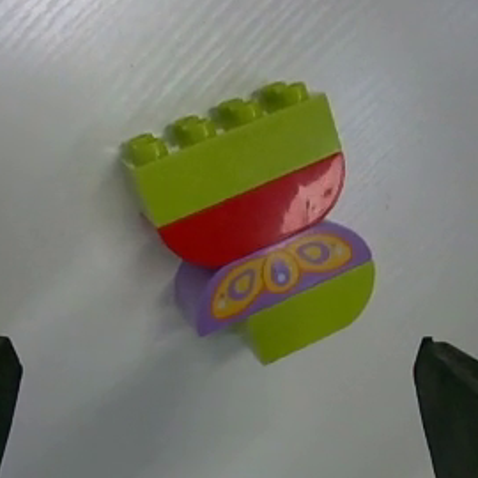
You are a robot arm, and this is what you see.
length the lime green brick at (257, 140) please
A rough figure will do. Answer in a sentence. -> That's around 64 mm.
